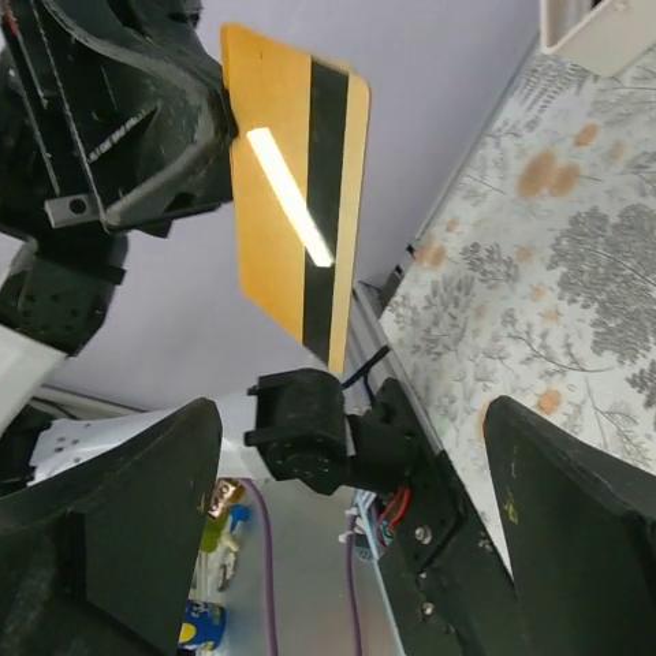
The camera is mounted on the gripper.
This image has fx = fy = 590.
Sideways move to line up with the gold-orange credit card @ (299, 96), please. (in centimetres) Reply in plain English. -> Centering the tool tip on the gold-orange credit card @ (299, 96) calls for a sideways translation of 1.2 cm left.
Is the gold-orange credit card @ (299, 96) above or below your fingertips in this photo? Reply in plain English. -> The gold-orange credit card @ (299, 96) appears above the fingertips in the photo.
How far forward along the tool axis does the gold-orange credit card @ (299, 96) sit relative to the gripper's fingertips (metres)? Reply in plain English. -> The gripper's remaining advance to be level with the gold-orange credit card @ (299, 96) is 0.051 m.
